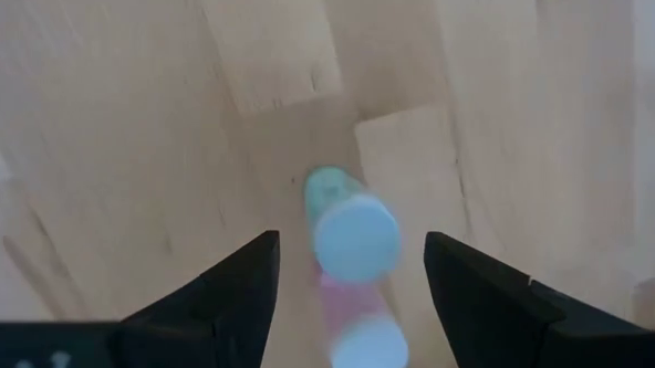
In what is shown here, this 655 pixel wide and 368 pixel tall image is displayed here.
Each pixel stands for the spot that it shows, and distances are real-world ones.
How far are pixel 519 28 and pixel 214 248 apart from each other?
17.3 cm

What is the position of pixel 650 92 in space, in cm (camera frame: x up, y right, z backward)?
(4.7, 16.4, -18.0)

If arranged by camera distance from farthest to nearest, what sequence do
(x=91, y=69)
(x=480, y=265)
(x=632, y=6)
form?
(x=632, y=6)
(x=91, y=69)
(x=480, y=265)

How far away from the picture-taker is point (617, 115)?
0.181 m

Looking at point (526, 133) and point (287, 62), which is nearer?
point (287, 62)

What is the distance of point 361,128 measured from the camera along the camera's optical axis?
16.2cm

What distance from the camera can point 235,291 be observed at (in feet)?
0.220

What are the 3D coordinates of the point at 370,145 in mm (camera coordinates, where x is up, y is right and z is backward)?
(18, 20, -164)

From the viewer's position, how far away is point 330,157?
0.163 meters

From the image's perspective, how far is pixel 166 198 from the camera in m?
0.156

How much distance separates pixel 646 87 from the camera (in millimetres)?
179

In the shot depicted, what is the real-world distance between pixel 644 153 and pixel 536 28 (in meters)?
0.096

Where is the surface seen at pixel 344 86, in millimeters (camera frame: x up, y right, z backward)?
(42, 7, -156)

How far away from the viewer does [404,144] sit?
167 millimetres

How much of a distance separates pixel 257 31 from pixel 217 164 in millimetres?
58

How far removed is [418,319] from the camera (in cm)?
19.5

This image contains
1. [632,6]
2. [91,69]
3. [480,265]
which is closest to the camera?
[480,265]

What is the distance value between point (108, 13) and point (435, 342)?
222mm

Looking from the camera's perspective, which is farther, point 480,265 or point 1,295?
point 1,295

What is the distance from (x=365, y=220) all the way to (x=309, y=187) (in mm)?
57

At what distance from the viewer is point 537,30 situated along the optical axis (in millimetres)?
162

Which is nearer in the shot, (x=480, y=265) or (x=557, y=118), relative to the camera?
(x=480, y=265)

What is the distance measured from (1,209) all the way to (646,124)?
30.9 centimetres
